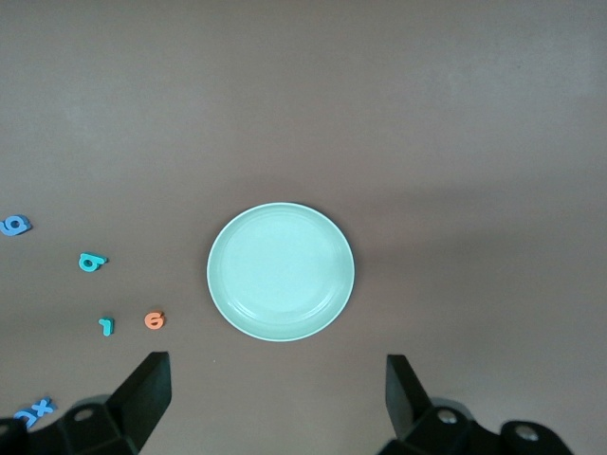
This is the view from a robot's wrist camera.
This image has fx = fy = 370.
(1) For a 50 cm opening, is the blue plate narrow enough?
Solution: Yes.
